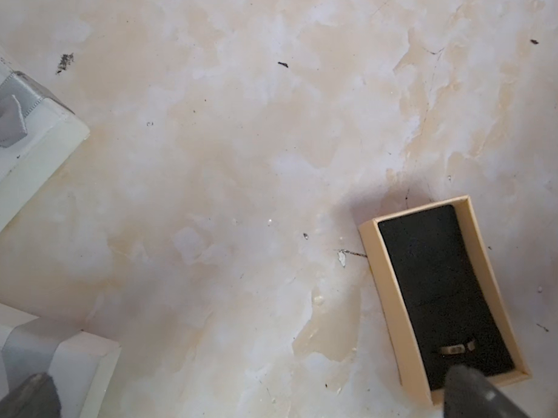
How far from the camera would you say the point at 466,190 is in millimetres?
227

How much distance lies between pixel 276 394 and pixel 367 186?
0.11 m

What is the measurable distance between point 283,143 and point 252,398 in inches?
4.68

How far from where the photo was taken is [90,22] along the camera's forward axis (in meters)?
0.22

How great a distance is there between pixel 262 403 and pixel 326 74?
0.532 ft

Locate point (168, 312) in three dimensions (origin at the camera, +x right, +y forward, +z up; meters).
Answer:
(-0.055, 0.201, -0.047)

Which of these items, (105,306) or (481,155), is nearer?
(105,306)

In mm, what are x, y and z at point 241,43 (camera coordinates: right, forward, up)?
(-22, 224, 89)

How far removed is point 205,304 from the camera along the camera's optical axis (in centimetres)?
20.4

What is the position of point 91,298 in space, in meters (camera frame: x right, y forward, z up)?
(-0.093, 0.198, -0.040)

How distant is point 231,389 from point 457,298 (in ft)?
0.37

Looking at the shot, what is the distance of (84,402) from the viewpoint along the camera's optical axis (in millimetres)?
160

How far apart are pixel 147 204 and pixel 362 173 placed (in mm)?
114

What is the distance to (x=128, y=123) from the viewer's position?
0.21m

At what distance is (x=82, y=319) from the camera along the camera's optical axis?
0.644 ft

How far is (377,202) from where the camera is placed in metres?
0.22

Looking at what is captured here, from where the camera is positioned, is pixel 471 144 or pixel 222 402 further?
pixel 471 144

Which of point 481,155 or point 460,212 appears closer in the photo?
point 460,212

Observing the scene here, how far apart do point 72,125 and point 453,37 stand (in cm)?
21.4

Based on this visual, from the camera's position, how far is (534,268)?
22.5cm

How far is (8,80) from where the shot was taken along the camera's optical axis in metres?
0.17
